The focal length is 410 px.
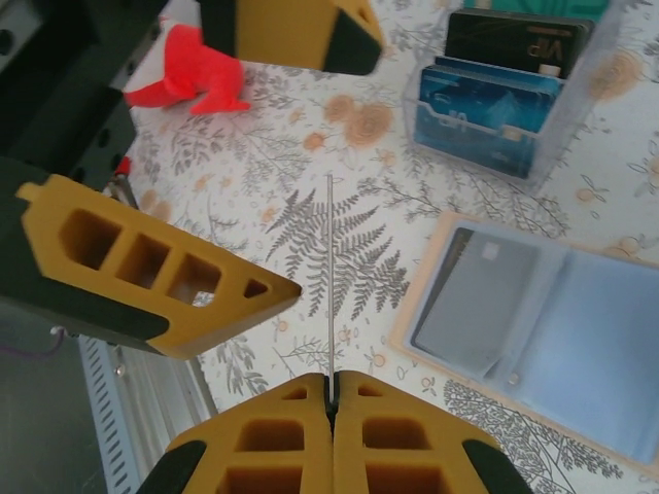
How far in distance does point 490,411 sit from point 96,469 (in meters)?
0.368

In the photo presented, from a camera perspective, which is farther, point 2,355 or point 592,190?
point 2,355

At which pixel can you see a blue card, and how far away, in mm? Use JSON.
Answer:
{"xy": [484, 113], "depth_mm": 264}

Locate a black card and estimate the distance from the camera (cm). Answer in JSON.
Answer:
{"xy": [515, 46], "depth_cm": 25.0}

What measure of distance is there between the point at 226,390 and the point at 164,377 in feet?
0.264

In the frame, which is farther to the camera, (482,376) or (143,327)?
(482,376)

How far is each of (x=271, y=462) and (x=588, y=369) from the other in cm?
21.9

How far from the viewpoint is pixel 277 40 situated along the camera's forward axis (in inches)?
6.18

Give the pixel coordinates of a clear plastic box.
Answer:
[588, 94]

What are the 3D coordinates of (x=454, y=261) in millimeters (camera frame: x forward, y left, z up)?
(271, -83, -11)

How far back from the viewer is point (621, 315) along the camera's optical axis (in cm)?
21.8

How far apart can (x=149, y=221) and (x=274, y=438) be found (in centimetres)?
5.2

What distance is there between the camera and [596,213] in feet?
0.799

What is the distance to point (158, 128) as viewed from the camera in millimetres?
539

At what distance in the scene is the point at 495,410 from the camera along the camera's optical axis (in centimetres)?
23.6

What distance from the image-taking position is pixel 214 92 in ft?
1.399

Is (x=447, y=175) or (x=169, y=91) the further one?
(x=169, y=91)

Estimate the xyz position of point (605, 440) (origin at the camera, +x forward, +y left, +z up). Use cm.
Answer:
(20.3, -13.9, -9.9)

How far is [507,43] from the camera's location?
253mm

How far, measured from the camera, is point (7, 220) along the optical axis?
7.6cm
